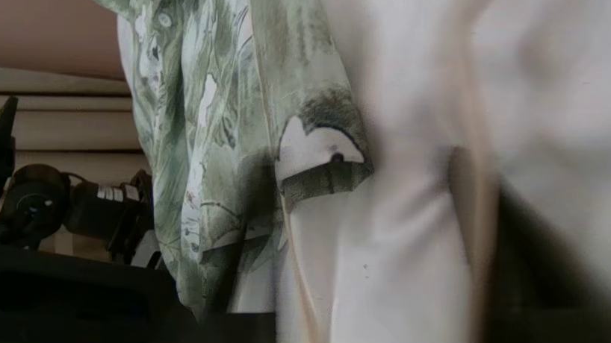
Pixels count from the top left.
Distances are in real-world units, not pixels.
- point x=391, y=200 distance from point x=216, y=224: 12.1 cm
- camera depth of point x=378, y=38: 12.6 cm
- depth to point x=427, y=8: 10.9 cm
- point x=323, y=37 camera range: 14.3 cm
- estimated depth of point x=1, y=199: 67.3 cm
- proximity winner point x=72, y=192 vs point x=391, y=200: point x=391, y=200
- depth at point x=216, y=224: 22.7 cm
